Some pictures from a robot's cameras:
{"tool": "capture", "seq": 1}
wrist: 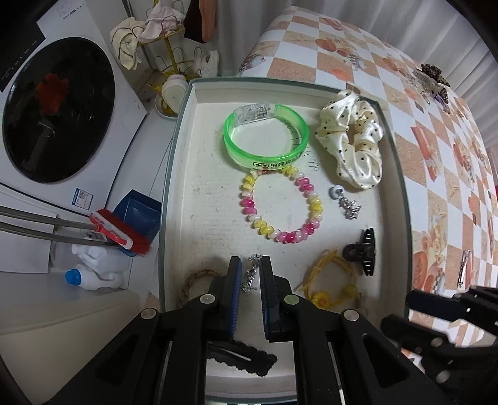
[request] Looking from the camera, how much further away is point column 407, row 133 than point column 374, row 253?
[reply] Approx. 6.3 centimeters
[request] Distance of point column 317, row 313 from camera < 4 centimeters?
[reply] No
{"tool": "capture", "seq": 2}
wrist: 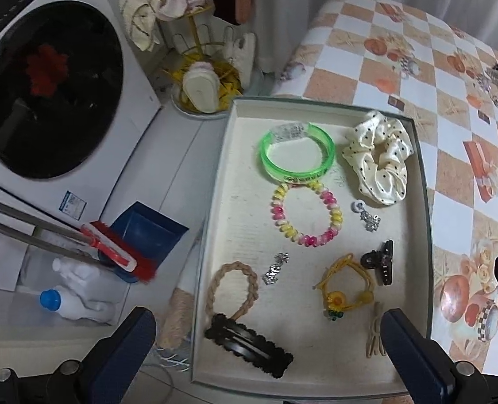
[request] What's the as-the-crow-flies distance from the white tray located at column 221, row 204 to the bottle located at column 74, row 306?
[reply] Approx. 66.5 centimeters
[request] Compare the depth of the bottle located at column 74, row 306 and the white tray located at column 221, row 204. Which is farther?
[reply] The bottle
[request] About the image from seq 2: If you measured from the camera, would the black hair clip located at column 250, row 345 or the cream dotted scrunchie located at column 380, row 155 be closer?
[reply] The black hair clip
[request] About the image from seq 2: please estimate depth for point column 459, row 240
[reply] Approx. 24.3 centimeters
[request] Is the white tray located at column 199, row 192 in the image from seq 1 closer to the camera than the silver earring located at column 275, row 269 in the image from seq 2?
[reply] Yes
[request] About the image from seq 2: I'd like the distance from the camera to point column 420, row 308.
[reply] Approx. 20.6 centimeters
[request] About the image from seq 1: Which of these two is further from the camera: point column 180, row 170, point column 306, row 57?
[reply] Point column 306, row 57
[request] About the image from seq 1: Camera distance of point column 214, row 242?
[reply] Approx. 15.4 centimeters
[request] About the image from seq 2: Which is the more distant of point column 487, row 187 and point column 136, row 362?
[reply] Point column 487, row 187
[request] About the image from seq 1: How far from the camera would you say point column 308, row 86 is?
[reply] Approx. 16.8 centimeters
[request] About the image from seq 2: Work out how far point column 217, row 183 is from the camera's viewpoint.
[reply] Approx. 26.1 centimeters
